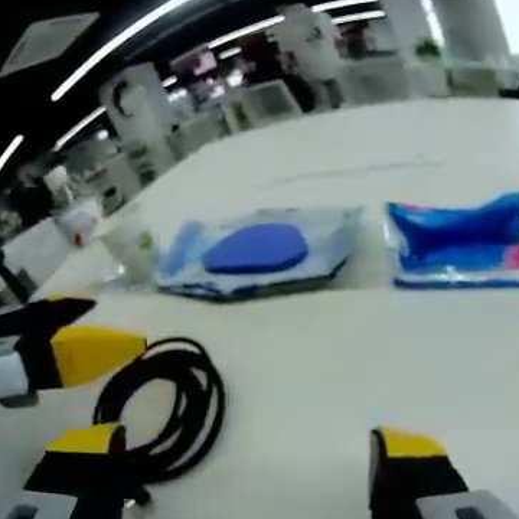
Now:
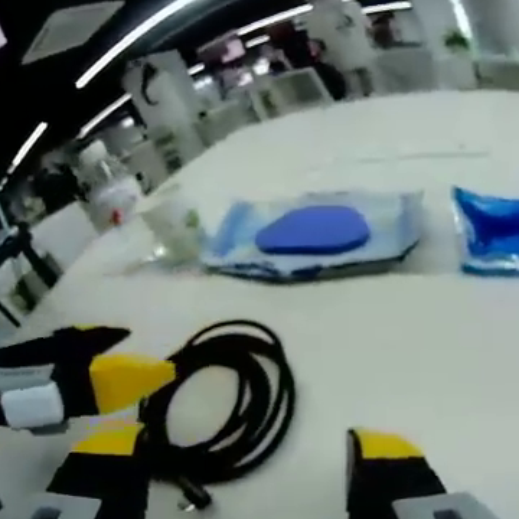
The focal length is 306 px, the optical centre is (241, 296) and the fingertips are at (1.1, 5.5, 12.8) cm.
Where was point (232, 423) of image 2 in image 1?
[169, 429]
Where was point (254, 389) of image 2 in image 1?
[189, 399]
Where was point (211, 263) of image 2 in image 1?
[161, 283]
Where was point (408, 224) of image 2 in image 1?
[342, 240]
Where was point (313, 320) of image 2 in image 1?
[251, 335]
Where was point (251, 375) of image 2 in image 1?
[188, 387]
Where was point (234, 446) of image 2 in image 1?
[169, 450]
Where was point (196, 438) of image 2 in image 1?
[140, 442]
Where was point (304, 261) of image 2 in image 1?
[244, 280]
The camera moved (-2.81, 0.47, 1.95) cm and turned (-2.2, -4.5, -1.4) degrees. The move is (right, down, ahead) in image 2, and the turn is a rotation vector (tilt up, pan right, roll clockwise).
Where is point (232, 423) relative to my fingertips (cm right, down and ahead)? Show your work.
Match in image 1: (169, 429)
Lens distortion: too large to triangulate
Depth by eye ~ 16.1 cm
Right of the camera ~ -0.5 cm
Down from the camera ~ 7.1 cm
From the fingertips = (right, down, depth) - fingertips = (-0.5, 7.1, 16.1) - (1.1, 5.5, 12.8) = (-1.6, 1.6, 3.3) cm
Between the fingers? no
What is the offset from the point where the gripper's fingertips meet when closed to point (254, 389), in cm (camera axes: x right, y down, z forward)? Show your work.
Match in image 1: (189, 399)
Lens distortion: too large to triangulate
Depth by eye ~ 17.6 cm
Right of the camera ~ 0.8 cm
Down from the camera ~ 5.6 cm
From the fingertips = (right, down, depth) - fingertips = (0.8, 5.6, 17.6) - (1.1, 5.5, 12.8) = (-0.3, 0.1, 4.8) cm
Between the fingers? no
